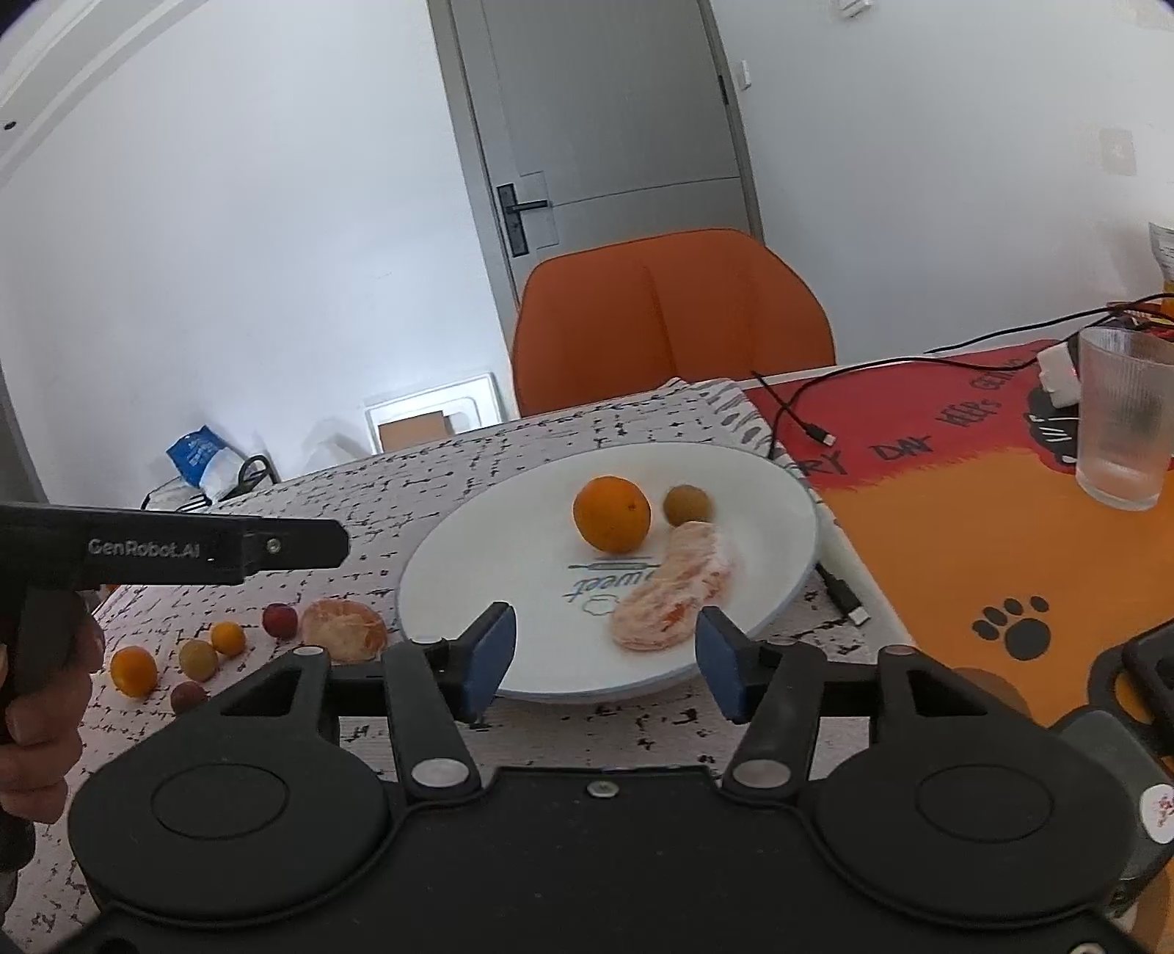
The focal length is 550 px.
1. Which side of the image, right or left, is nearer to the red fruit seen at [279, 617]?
left
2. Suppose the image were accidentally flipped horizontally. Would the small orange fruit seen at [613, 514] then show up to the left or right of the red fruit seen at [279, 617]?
left
